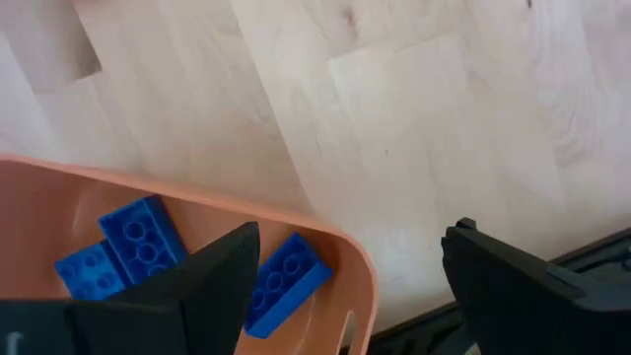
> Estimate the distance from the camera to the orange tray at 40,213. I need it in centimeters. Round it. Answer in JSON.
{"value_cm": 19}
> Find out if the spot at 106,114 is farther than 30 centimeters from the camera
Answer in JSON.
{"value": false}
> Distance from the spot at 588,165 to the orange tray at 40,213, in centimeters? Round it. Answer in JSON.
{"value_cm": 39}
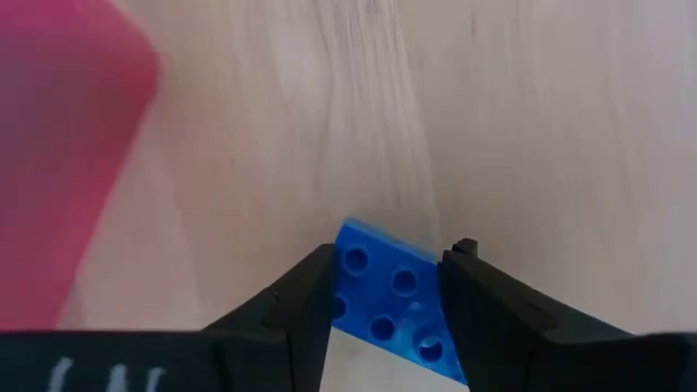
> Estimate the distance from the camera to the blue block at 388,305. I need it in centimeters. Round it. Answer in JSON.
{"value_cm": 11}
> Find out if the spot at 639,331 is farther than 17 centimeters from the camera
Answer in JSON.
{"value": false}
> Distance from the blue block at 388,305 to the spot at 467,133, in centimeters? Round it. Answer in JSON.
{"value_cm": 6}
